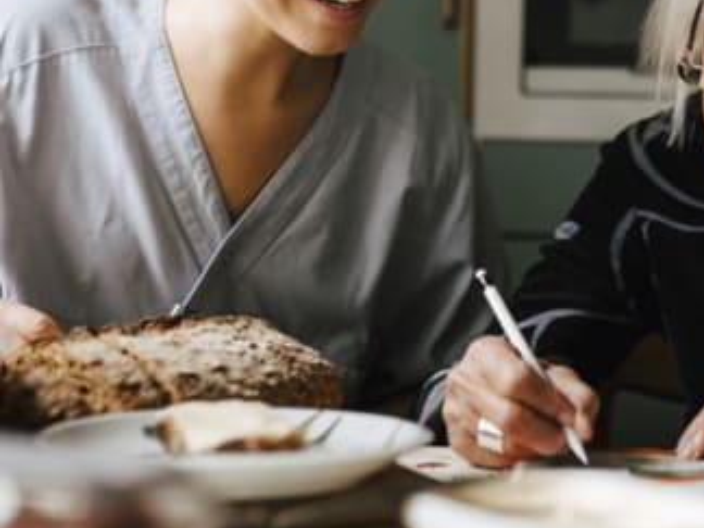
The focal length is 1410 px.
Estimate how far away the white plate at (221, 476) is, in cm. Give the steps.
Edge pixels: (39, 436), (430, 436)
Real size ≈ 21.3 cm
Size in the image = 430 − 39 = 391 px
Depth = focal length × real size ÷ size in the image = 1410 × 21.3 ÷ 391 = 76.8 cm
